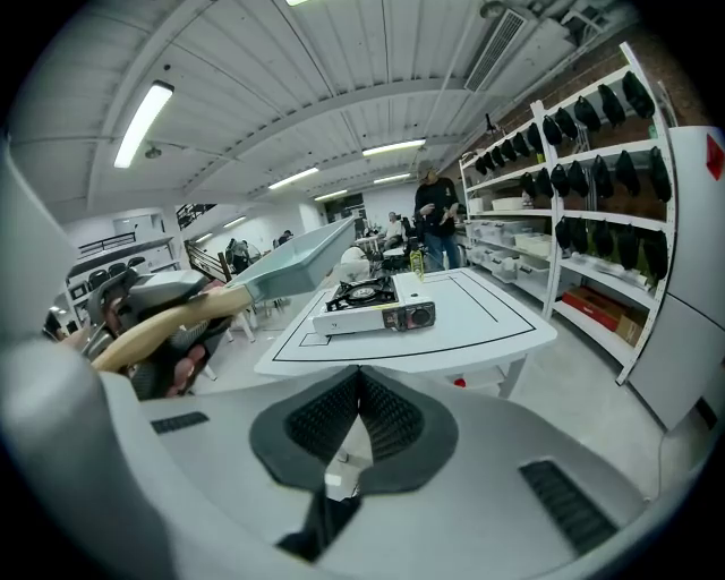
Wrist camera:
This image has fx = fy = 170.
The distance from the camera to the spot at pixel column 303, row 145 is 8.8 ft.
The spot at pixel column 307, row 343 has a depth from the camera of 1.6 ft.
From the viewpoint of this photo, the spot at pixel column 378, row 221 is 17.5 ft away.
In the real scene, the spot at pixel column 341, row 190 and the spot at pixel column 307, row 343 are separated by 18.1 ft, point to point.
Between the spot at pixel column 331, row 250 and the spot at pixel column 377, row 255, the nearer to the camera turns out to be the spot at pixel column 331, row 250.
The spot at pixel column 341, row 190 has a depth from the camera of 16.3 ft.
